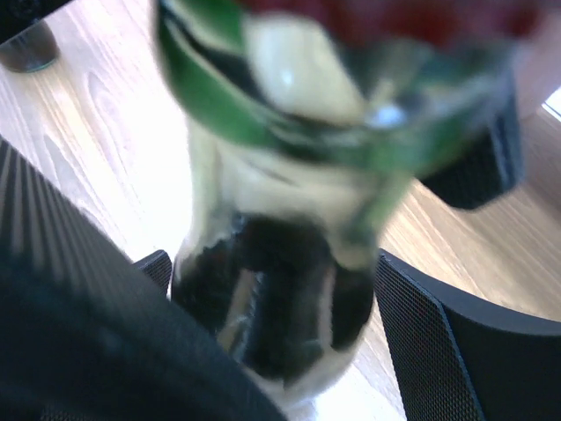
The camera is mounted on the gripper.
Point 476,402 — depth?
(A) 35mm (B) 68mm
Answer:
B
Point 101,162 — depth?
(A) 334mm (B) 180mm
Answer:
A
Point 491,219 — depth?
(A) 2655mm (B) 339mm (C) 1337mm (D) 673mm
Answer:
B
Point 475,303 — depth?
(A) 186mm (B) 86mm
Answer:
B
